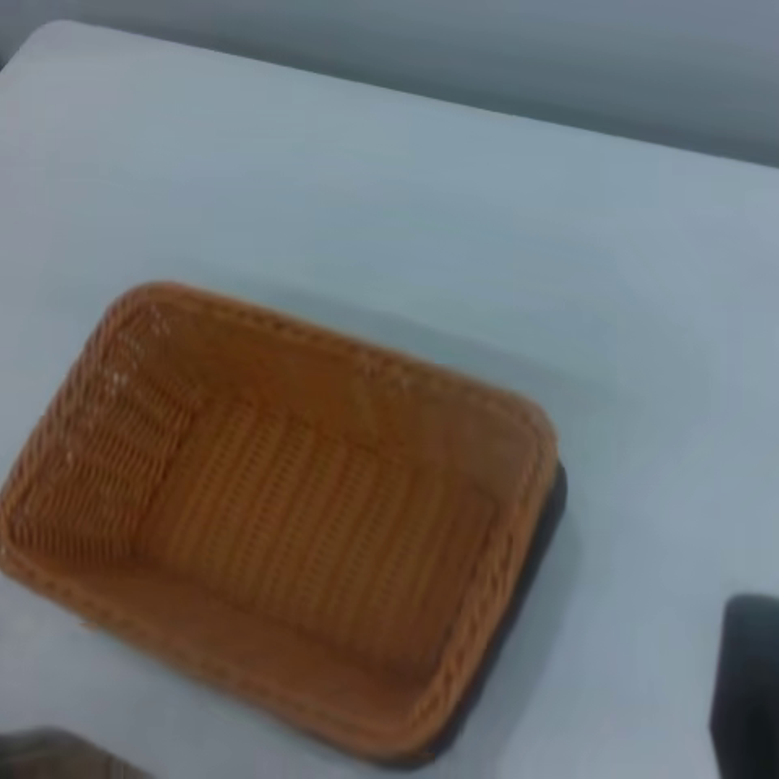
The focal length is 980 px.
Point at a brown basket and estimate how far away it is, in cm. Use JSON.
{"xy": [281, 502], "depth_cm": 62.9}
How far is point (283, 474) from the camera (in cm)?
63.8
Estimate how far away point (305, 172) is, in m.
0.83
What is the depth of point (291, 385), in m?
0.62
